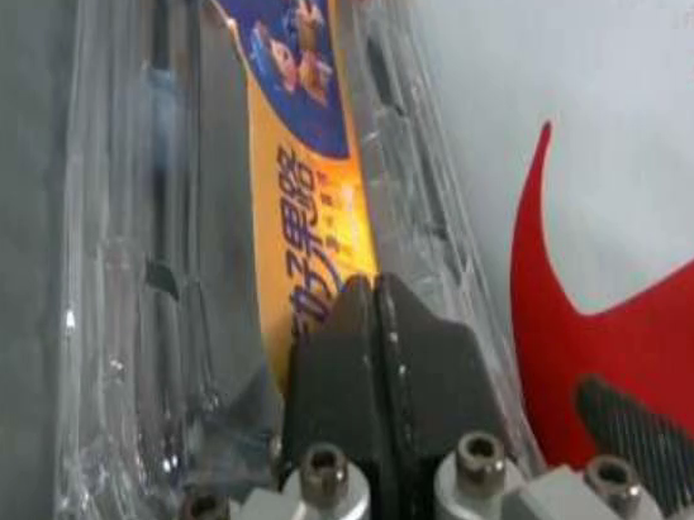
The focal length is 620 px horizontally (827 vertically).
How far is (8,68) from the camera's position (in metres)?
0.125

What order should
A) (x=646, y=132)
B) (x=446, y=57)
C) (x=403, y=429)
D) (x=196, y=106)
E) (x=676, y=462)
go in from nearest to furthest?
(x=403, y=429) → (x=676, y=462) → (x=196, y=106) → (x=646, y=132) → (x=446, y=57)

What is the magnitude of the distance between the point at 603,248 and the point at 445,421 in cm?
12.7

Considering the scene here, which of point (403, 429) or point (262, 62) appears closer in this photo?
point (403, 429)

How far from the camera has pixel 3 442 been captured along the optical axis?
0.092 m

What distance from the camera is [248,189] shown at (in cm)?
15.4

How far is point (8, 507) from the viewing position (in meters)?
0.089

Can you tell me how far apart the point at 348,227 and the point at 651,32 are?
0.376 ft

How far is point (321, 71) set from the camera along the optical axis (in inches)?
6.97

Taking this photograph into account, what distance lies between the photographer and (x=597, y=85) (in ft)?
0.690

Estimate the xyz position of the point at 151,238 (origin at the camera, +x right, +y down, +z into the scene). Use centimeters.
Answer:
(-4.5, -0.4, 13.9)

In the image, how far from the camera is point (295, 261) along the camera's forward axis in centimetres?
14.8

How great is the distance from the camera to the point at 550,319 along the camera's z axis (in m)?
0.224

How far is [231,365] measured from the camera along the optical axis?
0.138 metres

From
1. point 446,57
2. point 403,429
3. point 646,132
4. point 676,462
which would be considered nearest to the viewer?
point 403,429

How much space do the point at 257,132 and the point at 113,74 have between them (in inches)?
1.45

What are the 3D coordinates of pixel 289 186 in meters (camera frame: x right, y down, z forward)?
(-0.015, -0.014, 0.155)

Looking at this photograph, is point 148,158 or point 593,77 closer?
point 148,158

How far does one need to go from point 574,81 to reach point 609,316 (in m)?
0.062

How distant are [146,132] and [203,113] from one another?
1.7 cm

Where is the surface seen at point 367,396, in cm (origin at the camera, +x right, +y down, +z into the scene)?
(0.3, 1.9, 11.3)

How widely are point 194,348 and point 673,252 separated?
15.1 cm
